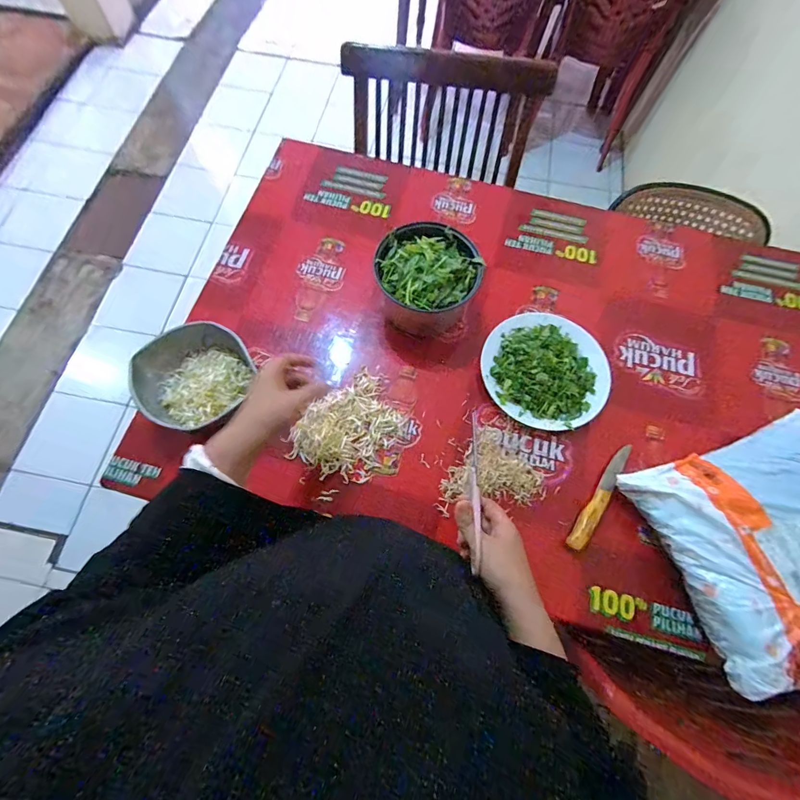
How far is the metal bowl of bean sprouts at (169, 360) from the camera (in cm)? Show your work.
Endpoints: (128, 372), (255, 372)
True size ≈ 20.4 cm
Size in pixels = 255 − 128 = 127 px
Focal length ≈ 380 px
Distance from the camera = focal length × true size / size in pixels = 380 × 20.4 / 127 = 61.0 cm
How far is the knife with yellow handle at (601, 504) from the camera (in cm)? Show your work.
Endpoints: (628, 445), (573, 551)
True size ≈ 18.8 cm
Size in pixels = √((628 − 573)² + (551 − 445)²) = 119 px
Distance from the camera = focal length × true size / size in pixels = 380 × 18.8 / 119 = 60.0 cm
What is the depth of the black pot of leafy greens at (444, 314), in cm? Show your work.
Endpoints: (428, 222), (428, 337)
True size ≈ 20.4 cm
Size in pixels = 337 − 222 = 115 px
Distance from the camera = focal length × true size / size in pixels = 380 × 20.4 / 115 = 67.4 cm
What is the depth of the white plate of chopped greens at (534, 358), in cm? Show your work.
Endpoints: (480, 372), (611, 372)
True size ≈ 22.7 cm
Size in pixels = 611 − 480 = 131 px
Distance from the camera = focal length × true size / size in pixels = 380 × 22.7 / 131 = 65.8 cm
